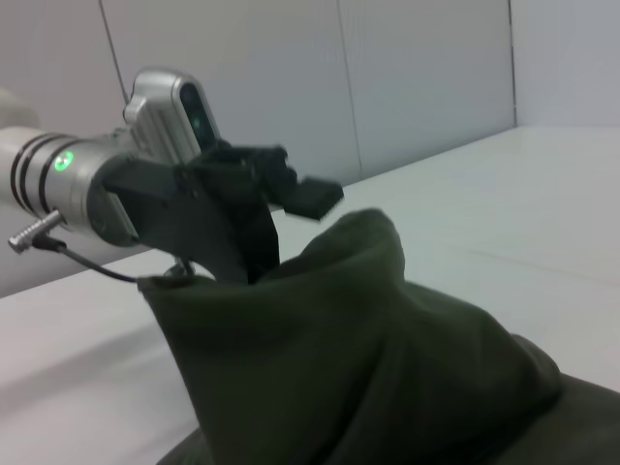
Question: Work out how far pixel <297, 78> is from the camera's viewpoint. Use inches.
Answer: Roughly 39.6 in.

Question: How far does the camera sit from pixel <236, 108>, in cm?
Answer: Maybe 95.8 cm.

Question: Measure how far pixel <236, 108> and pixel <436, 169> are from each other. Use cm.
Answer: Approximately 36.9 cm.

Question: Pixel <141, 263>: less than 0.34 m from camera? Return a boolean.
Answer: False

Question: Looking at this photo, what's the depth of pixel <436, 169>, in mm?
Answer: Roughly 1056 mm.

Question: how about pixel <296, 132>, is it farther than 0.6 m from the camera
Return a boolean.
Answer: True

